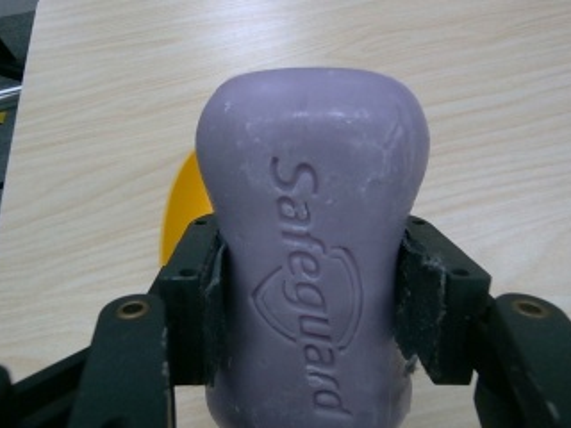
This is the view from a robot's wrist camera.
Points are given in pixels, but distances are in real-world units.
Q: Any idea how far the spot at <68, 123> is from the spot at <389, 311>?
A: approx. 275 mm
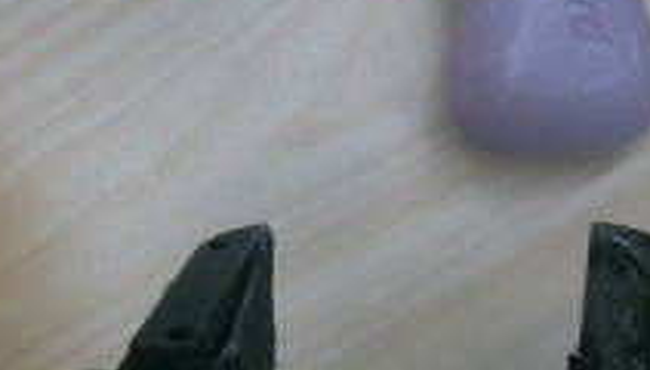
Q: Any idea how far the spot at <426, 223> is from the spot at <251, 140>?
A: approx. 49 mm
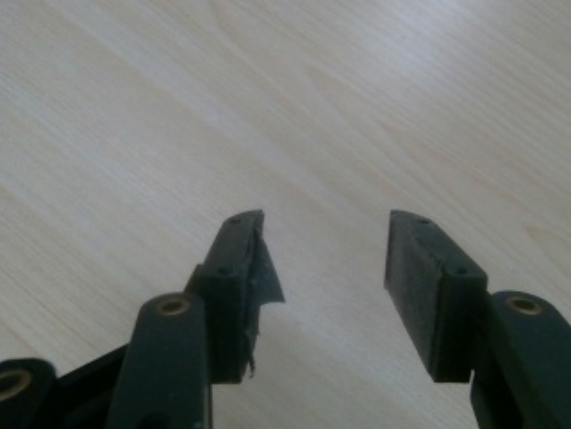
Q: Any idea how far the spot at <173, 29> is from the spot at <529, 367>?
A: approx. 215 mm
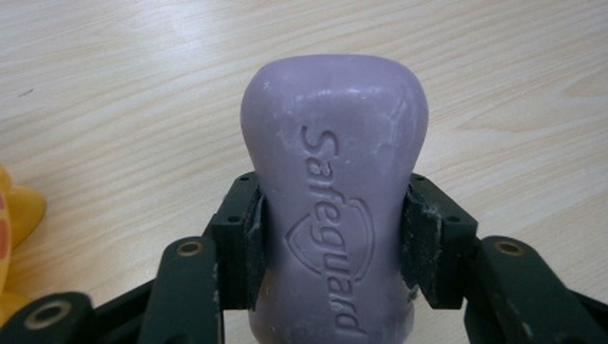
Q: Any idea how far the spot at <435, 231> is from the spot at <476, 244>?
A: approx. 9 mm
